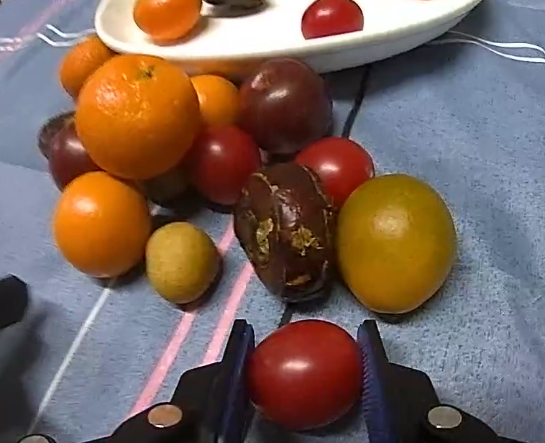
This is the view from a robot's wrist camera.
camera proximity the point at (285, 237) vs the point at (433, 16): The point at (285, 237).
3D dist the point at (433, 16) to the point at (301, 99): 77 mm.
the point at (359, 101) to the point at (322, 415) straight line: 147 mm.
